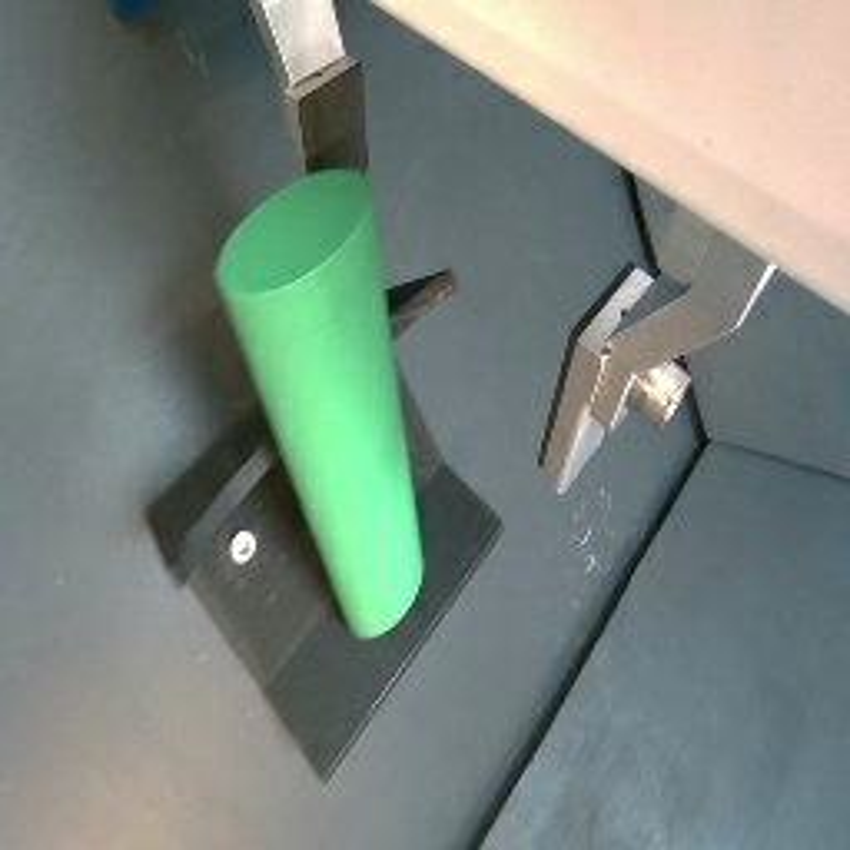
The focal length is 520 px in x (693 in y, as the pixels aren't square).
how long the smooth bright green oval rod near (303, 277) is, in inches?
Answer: 5.9 in.
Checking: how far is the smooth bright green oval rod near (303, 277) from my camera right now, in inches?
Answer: 4.6 in.
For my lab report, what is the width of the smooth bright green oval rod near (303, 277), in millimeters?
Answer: 40 mm.
